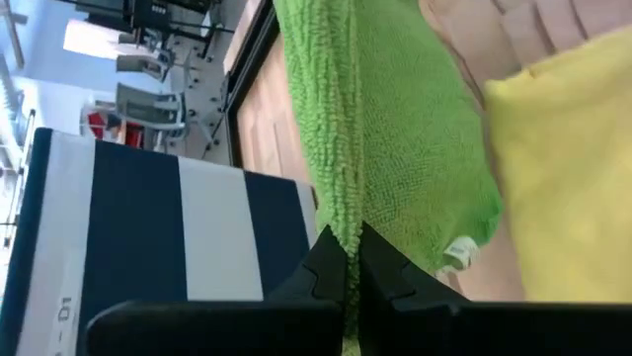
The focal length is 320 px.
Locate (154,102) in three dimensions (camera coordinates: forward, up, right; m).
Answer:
(3.836, 0.951, -1.982)

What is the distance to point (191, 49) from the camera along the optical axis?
4.55 metres

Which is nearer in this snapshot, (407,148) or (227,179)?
(407,148)

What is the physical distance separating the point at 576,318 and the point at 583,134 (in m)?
0.17

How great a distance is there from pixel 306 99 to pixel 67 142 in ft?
0.77

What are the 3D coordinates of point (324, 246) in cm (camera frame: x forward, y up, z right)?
(8.2, -1.7, 0.1)

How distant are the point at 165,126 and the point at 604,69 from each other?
4186 millimetres

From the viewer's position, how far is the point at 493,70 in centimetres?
22.1

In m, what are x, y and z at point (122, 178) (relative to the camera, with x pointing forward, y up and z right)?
(0.251, 0.002, -0.155)

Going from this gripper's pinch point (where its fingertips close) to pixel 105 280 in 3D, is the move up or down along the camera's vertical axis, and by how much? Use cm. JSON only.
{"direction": "down", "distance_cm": 4.5}

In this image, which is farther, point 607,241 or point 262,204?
point 262,204

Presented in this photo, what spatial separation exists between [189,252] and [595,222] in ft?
0.86

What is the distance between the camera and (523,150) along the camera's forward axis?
18.8 cm

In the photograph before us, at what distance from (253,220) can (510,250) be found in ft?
0.70

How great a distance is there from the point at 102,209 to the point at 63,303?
6.8cm

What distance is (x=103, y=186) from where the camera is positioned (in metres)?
0.24

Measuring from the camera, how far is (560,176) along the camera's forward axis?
173 millimetres

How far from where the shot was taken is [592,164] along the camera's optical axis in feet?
0.53

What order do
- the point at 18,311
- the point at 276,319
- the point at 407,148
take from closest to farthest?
the point at 276,319
the point at 407,148
the point at 18,311

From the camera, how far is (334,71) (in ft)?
0.32

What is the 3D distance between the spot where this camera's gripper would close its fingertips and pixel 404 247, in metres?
0.03

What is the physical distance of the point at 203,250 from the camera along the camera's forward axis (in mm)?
260

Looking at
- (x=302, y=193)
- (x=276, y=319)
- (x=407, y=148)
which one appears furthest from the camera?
(x=302, y=193)

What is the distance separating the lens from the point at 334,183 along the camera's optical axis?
90mm

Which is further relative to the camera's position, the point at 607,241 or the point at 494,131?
the point at 494,131

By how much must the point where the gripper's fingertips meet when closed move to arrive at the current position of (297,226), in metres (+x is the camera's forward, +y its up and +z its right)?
(0.230, -0.029, -0.032)

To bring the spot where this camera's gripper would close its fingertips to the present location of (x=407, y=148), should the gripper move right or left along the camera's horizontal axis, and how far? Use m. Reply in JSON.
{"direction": "right", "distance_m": 0.028}
